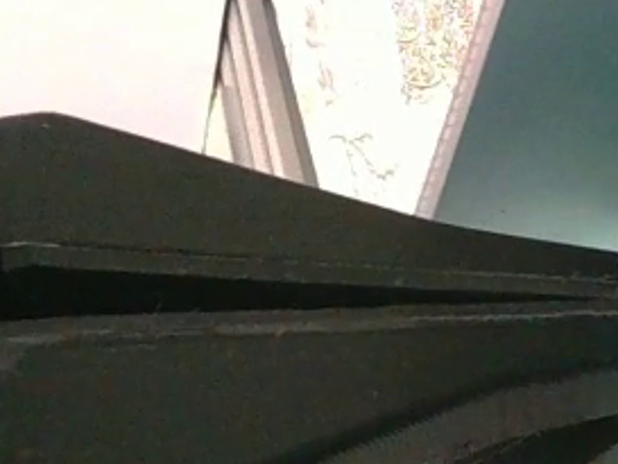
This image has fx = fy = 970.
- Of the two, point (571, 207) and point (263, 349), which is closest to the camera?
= point (263, 349)
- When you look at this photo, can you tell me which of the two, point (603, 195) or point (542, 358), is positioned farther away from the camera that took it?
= point (603, 195)
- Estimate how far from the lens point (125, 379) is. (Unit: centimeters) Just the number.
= 8
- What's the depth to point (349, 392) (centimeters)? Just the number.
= 9
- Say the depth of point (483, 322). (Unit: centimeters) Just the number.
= 9
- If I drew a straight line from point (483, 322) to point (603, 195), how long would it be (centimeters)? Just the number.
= 4
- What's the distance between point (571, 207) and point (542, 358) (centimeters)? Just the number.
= 4
